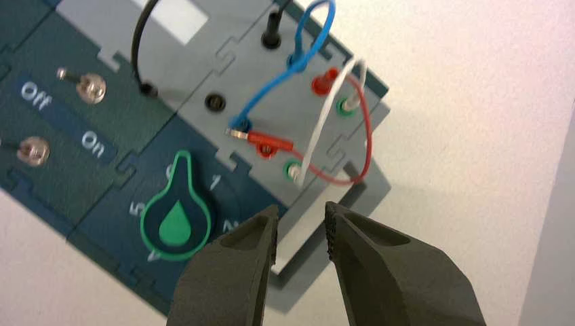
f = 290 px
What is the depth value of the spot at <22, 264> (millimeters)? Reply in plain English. The spot at <22, 264> sits 266 mm from the camera.
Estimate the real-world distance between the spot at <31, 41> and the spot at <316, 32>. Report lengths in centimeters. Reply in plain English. As the crow flies, the spot at <31, 41> to the spot at <316, 32> is 18.4 cm.
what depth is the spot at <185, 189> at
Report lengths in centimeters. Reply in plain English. The distance between the lens and the spot at <185, 189> is 17.2 cm.
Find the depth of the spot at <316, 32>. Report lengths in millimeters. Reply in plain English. From the lens, the spot at <316, 32> is about 197 mm away.
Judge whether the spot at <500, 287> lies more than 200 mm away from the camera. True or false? true
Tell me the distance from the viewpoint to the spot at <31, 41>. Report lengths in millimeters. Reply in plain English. The depth of the spot at <31, 41> is 182 mm.
